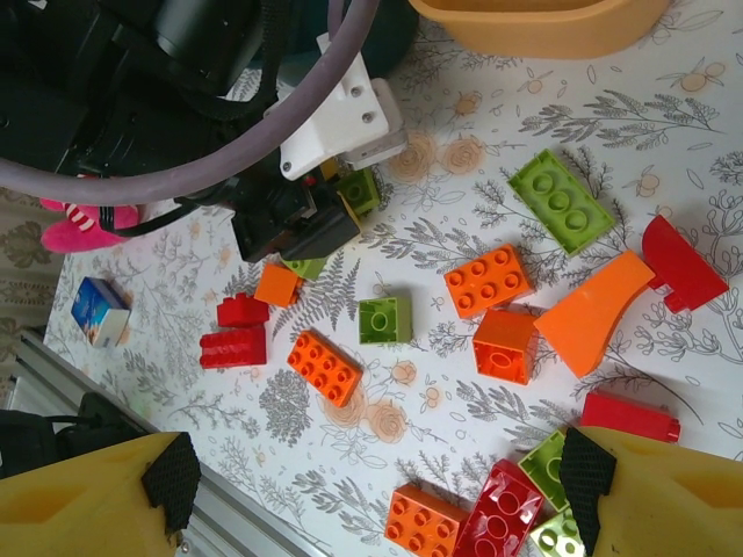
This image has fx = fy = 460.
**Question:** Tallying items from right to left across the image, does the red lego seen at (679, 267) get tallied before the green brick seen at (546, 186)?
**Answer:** yes

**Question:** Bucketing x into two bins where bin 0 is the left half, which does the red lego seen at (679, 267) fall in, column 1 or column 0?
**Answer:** column 1

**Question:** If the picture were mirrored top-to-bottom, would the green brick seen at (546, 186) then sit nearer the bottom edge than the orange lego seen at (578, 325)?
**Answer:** yes

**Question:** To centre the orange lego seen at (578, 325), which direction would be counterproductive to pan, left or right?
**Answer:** left

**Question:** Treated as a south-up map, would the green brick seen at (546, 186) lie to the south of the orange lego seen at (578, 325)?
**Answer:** yes

